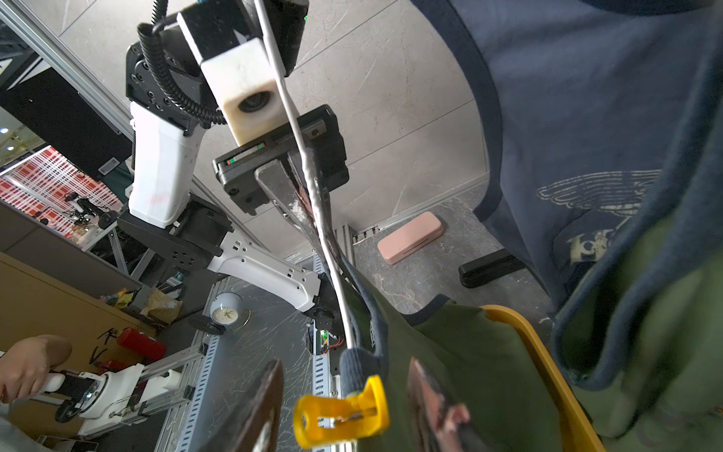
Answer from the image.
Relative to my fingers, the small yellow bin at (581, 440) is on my right.
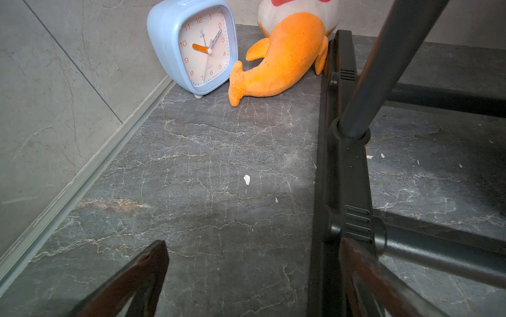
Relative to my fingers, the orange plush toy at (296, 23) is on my right.
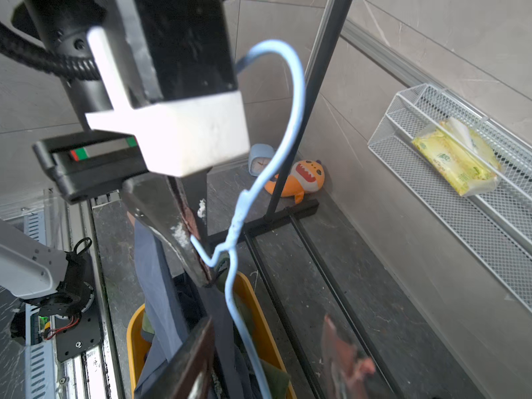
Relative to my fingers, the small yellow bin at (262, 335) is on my left.
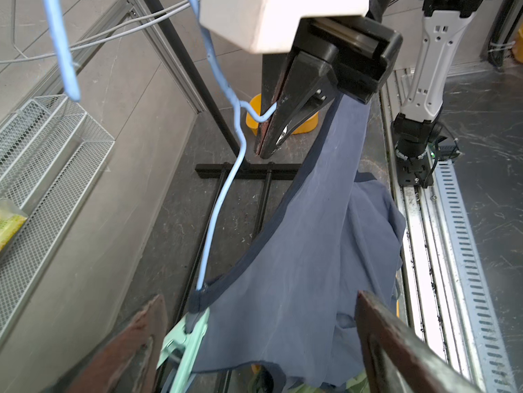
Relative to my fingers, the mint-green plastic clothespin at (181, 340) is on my left.
